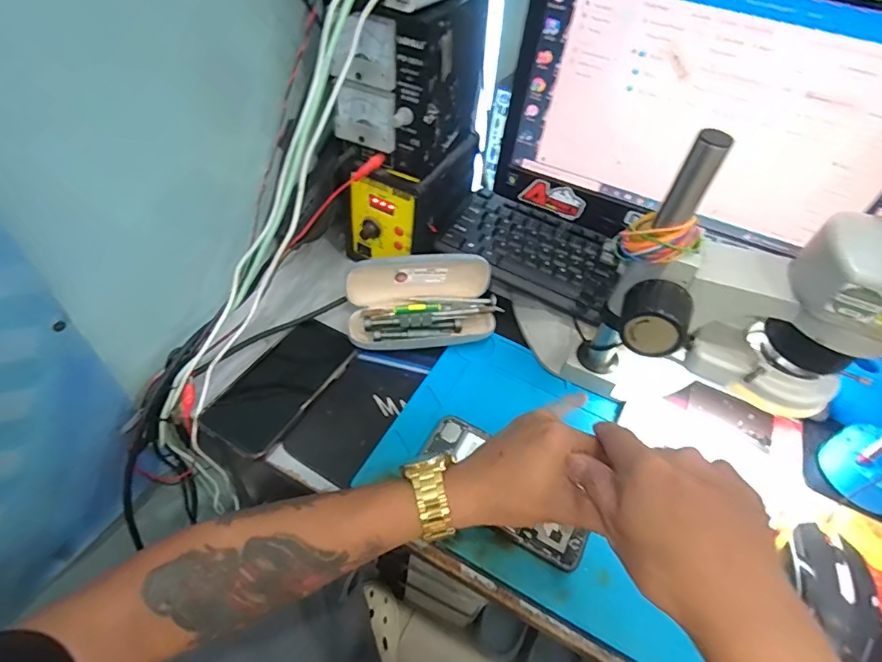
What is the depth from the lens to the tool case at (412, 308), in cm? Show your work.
Edge pixels: (348, 320), (496, 308)
Actual size across the line of sight ≈ 16.5 cm
Apparent size = √((496 - 348)² + (320 - 308)²) = 148 px
Focal length ≈ 490 px
Depth = focal length · actual size / apparent size = 490 · 16.5 / 148 = 54.6 cm
